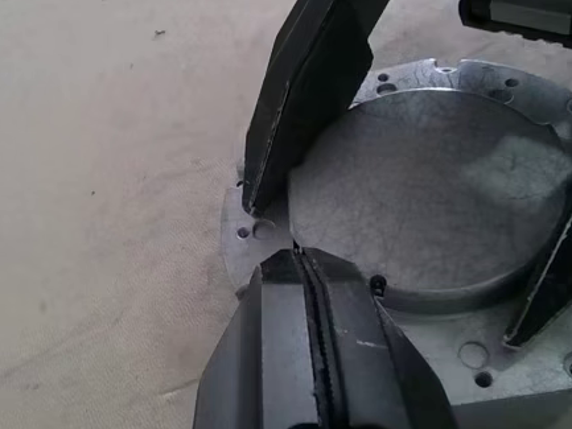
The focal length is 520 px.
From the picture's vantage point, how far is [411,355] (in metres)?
0.068

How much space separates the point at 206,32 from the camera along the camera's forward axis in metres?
0.227

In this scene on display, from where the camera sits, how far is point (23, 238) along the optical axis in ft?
0.590

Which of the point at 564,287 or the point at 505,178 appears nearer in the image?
the point at 564,287

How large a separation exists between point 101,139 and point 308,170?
11.1 centimetres

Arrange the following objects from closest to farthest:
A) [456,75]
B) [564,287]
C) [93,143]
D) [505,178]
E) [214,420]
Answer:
1. [214,420]
2. [564,287]
3. [505,178]
4. [456,75]
5. [93,143]

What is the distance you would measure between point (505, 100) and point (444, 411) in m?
0.094

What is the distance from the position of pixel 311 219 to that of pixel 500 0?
0.213 ft

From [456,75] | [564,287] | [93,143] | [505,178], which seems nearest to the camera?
[564,287]

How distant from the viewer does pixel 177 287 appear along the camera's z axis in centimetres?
15.4

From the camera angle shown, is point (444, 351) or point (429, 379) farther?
point (444, 351)

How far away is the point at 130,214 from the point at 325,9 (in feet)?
0.320

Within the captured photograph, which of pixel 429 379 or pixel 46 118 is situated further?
pixel 46 118

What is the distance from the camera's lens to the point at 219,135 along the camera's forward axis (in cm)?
18.7

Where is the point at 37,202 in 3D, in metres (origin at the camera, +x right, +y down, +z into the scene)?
(-0.093, -0.005, 0.189)

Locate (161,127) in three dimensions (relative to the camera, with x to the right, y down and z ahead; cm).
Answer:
(-4.8, -3.4, 19.7)

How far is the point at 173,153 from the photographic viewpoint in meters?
0.187

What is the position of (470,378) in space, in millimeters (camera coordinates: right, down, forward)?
(34, 30, 98)

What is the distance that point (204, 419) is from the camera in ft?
0.209

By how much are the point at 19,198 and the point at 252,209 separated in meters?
0.113

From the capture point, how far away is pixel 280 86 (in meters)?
0.116

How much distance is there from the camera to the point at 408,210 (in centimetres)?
11.6
